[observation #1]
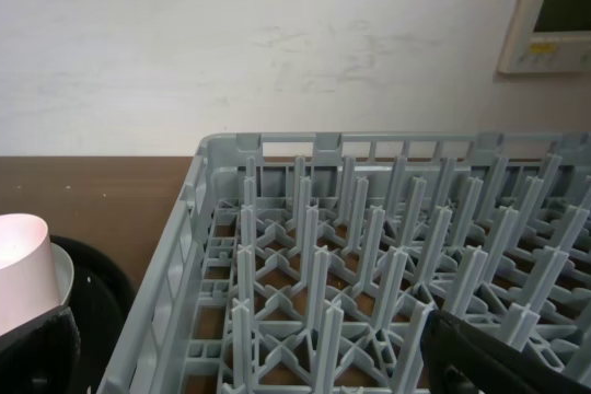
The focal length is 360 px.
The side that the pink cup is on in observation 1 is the left.
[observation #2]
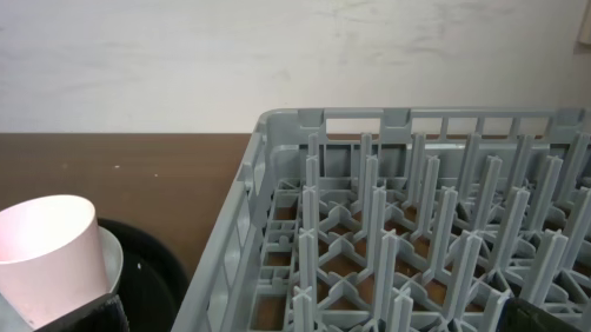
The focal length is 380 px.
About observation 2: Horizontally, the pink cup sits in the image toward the left.
